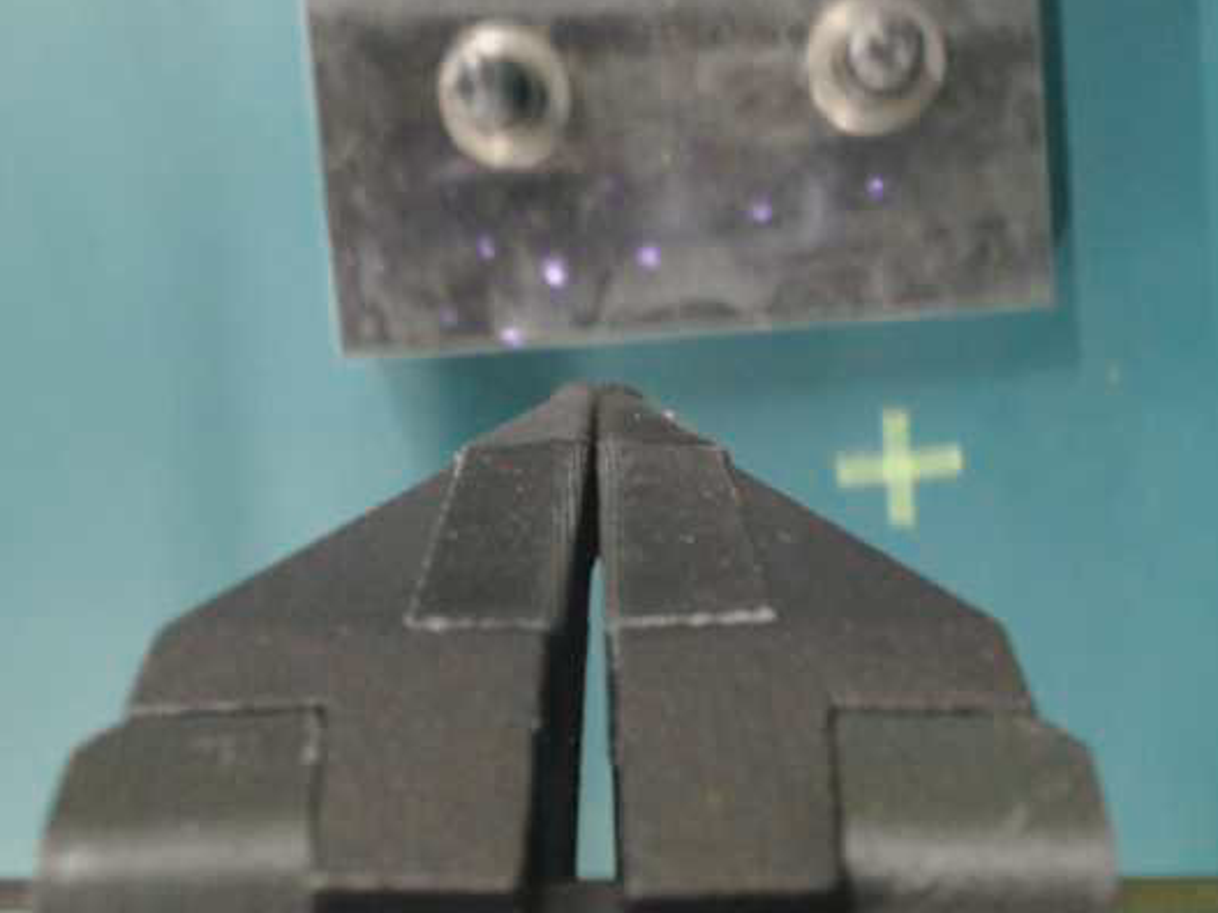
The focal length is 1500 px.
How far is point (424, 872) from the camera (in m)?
0.079
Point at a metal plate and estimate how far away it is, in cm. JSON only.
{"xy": [699, 202], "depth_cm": 30.4}
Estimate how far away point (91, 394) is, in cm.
34.6
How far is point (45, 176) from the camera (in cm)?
34.1
